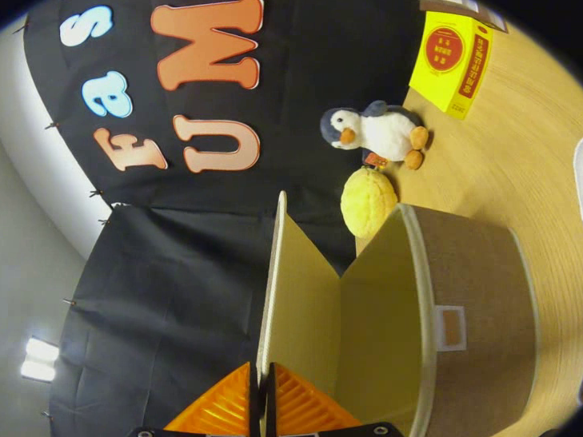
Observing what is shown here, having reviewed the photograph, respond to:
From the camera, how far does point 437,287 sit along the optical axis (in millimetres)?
166

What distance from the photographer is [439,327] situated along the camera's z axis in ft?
0.474

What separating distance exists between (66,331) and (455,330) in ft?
4.449

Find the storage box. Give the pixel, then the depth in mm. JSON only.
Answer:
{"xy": [470, 326], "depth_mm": 149}

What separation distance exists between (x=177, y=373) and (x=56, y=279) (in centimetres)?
228.7

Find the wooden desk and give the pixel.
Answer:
(507, 158)

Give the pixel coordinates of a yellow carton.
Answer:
(451, 62)

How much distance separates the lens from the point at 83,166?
99.3cm

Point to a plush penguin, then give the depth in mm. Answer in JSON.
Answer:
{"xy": [379, 132], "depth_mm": 482}

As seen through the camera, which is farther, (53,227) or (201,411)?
(53,227)

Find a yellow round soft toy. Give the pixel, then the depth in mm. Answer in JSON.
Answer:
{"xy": [368, 201], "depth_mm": 567}

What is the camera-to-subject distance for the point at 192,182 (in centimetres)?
106.8

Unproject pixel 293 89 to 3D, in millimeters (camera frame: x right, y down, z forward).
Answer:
(19, -426, 665)

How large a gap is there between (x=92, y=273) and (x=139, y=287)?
0.286 m

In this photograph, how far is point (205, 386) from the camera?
0.747 m

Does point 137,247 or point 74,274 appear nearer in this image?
point 137,247

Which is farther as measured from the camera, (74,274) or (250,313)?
(74,274)

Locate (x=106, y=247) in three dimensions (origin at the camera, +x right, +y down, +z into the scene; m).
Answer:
(-0.907, 0.131, 1.059)

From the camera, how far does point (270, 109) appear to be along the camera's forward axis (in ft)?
2.430

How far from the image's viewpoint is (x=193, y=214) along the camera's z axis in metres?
1.224

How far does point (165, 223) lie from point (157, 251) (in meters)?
0.176

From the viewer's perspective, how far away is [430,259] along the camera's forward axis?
18.2 centimetres
